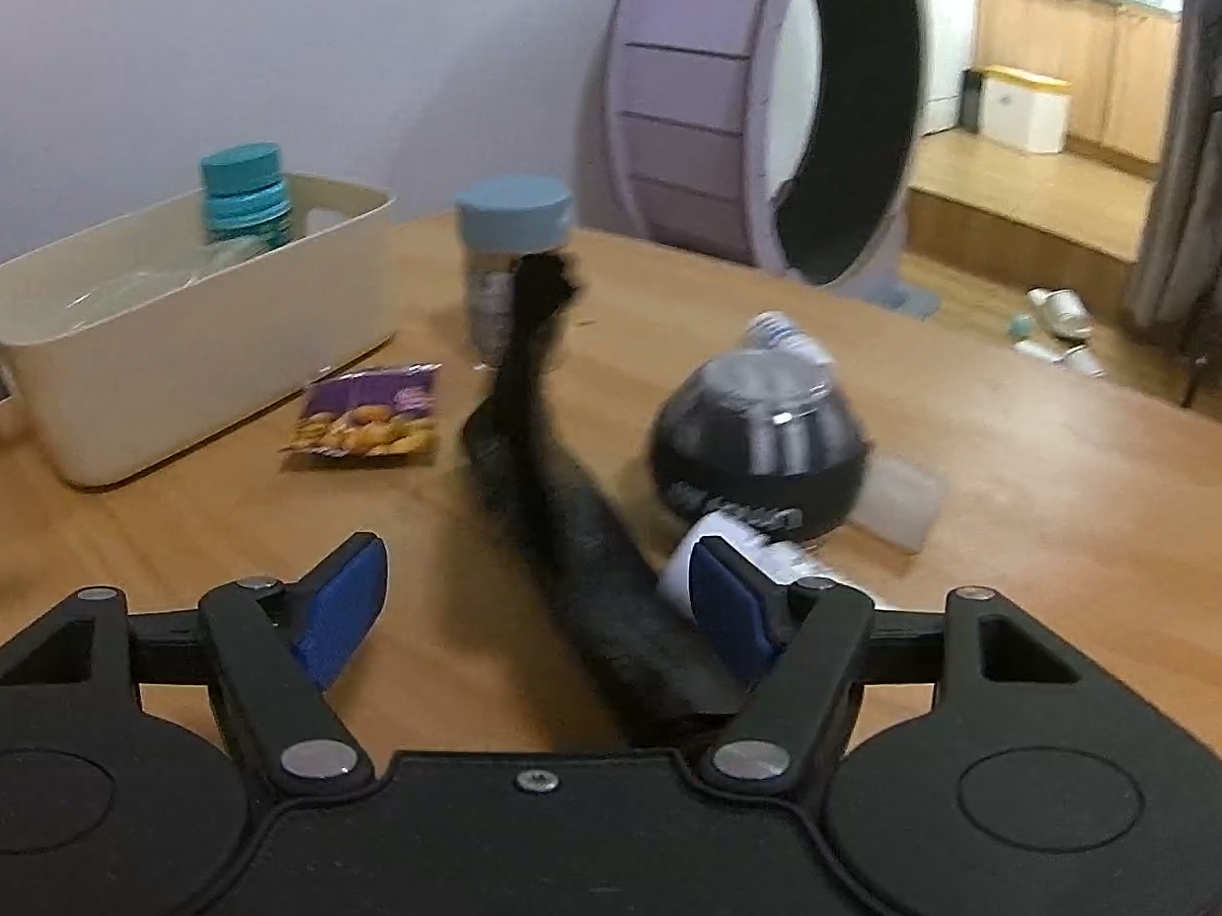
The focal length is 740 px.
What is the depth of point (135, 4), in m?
0.716
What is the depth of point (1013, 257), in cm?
170.4
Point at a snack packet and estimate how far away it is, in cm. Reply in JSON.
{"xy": [377, 409], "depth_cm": 28.4}
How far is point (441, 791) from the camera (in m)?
0.054
